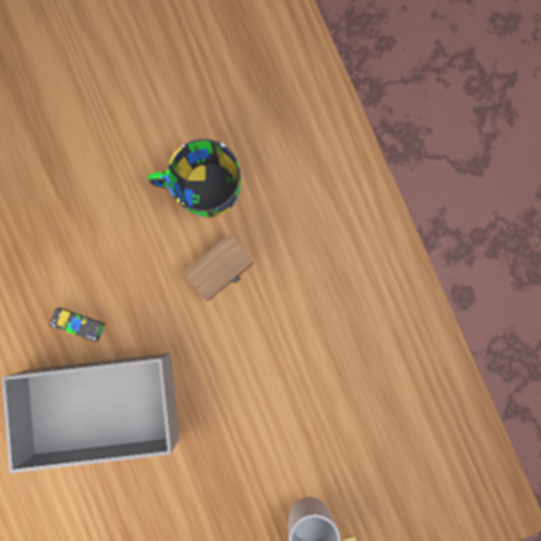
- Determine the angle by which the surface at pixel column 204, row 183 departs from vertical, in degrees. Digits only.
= 90
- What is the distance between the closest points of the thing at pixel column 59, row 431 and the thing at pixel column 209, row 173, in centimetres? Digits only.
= 18
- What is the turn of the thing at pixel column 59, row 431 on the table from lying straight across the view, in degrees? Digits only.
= 7
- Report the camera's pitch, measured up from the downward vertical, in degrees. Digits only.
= 4
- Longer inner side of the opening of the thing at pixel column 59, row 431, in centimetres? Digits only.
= 18
